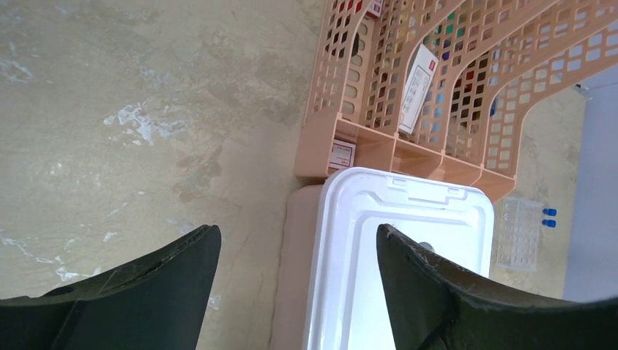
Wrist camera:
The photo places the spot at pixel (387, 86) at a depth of 402 millimeters.
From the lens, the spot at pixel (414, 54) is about 409 millimeters away.
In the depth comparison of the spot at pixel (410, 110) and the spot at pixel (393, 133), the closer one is the spot at pixel (393, 133).
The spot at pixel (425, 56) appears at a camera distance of 416 millimeters.
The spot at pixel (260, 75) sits 386 millimeters from the camera.
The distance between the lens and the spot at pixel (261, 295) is 386 millimeters.
